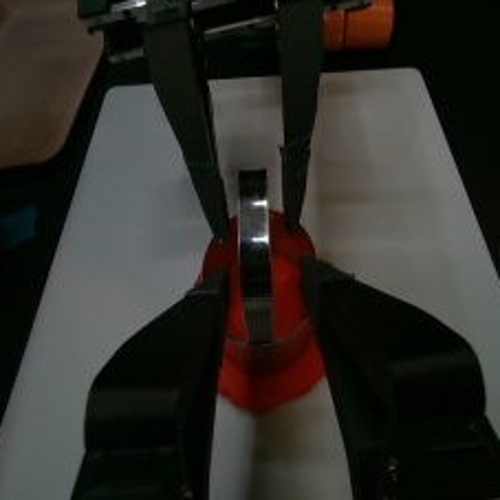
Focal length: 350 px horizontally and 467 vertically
**Quick check: width of the cutter?**
0.011m

**Which one is more distant from the lens: the cutter or the dough?**
the dough

